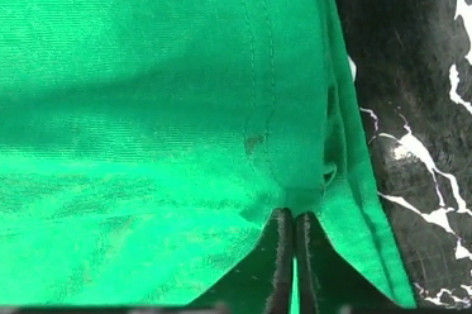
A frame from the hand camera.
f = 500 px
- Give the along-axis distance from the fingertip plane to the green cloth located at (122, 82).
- Along where the gripper points, the separation between its tips and the green cloth is 25 millimetres.
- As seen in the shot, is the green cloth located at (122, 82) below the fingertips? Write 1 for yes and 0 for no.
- 0.
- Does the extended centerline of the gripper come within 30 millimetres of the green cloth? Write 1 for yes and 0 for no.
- 0
